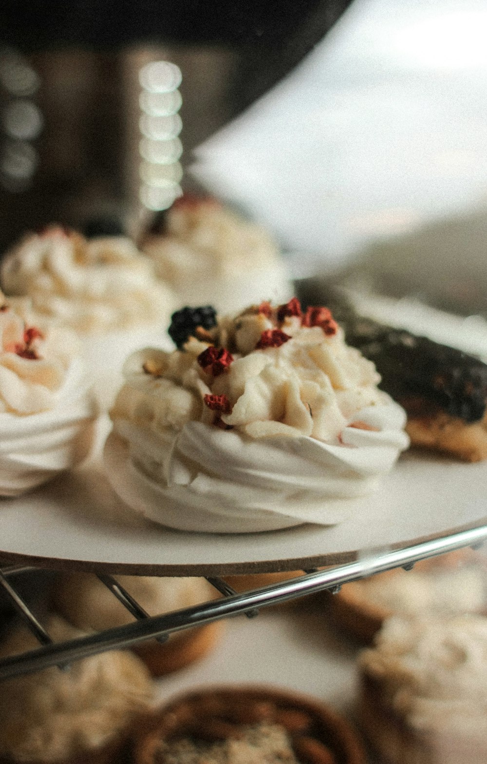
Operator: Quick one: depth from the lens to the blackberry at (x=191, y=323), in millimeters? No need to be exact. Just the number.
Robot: 308
